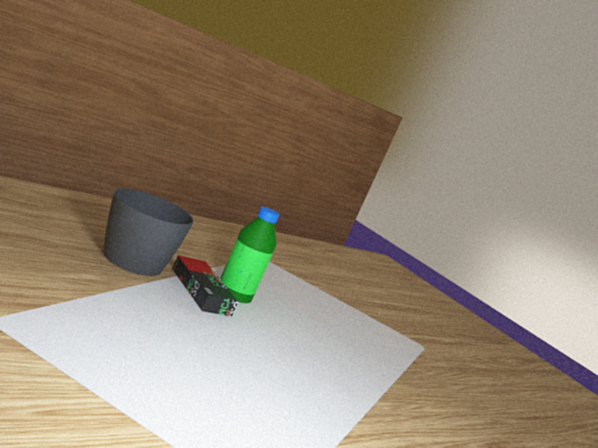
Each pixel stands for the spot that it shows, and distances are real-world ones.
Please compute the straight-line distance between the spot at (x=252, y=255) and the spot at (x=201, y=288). Around 3.9 in
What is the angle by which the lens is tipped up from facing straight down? Around 78 degrees
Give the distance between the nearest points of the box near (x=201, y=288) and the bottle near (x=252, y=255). Around 0.5 in
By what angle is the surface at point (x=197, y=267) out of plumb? Around 90 degrees
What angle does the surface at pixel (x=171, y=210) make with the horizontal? Around 85 degrees
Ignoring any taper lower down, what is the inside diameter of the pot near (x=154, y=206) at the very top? Around 4.5 in
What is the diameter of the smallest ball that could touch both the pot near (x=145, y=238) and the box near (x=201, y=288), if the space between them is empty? Around 0.6 in
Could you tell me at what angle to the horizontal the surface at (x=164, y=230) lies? Around 84 degrees
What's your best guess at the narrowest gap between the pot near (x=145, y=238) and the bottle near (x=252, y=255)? Around 2.8 in
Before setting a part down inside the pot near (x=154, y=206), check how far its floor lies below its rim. Around 3.4 in
